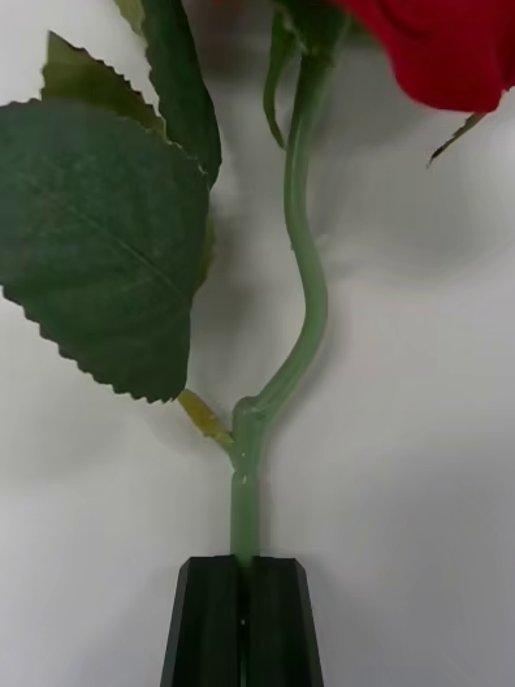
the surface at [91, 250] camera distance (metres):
0.065
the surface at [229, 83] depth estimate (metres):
0.110
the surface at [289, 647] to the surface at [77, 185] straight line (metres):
0.077
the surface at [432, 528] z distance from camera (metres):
0.114
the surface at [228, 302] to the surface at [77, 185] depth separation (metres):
0.048
